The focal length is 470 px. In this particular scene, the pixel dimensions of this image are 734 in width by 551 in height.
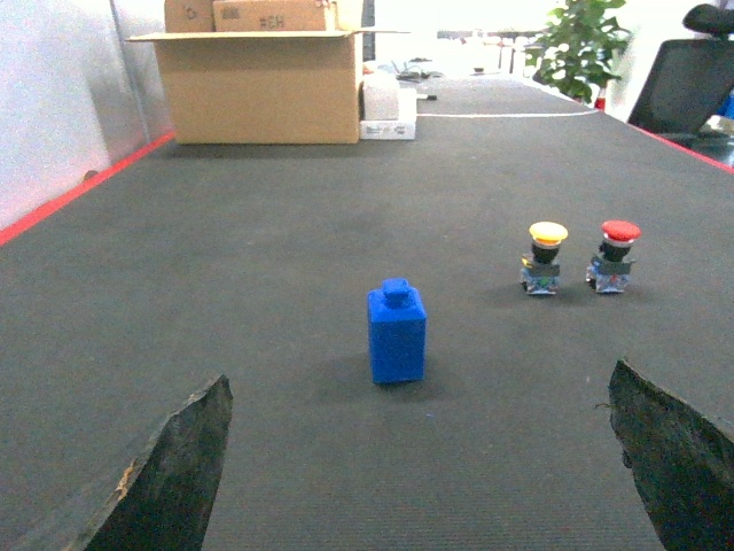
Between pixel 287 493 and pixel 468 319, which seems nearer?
pixel 287 493

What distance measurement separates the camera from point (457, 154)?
41.29 inches

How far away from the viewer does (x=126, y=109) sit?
1075 mm

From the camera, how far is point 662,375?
0.417 meters

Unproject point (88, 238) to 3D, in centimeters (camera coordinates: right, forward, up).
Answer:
(-43.2, 69.1, 7.3)

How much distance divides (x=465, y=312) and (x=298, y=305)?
0.185m

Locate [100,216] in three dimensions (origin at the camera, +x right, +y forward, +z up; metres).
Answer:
(-0.457, 0.762, 0.116)

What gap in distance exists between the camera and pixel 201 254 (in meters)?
0.643

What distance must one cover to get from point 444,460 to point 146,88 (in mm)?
1205

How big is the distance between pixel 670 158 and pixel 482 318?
2.684ft

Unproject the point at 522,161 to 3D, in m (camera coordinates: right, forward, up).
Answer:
(0.317, 1.013, 0.275)

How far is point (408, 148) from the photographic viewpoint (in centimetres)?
109.6

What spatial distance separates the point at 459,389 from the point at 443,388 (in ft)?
0.046

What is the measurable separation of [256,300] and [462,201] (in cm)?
42.9

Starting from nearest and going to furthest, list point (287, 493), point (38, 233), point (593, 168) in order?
point (287, 493)
point (38, 233)
point (593, 168)

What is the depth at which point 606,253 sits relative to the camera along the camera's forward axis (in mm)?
516

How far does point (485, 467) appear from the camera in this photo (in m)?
0.338

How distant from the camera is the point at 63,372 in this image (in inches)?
17.00

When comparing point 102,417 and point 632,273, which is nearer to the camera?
point 102,417

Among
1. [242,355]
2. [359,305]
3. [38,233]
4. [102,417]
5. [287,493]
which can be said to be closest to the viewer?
[287,493]

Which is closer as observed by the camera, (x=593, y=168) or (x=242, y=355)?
(x=242, y=355)

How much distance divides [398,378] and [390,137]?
0.874 m

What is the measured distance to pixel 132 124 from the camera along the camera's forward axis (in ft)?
3.591
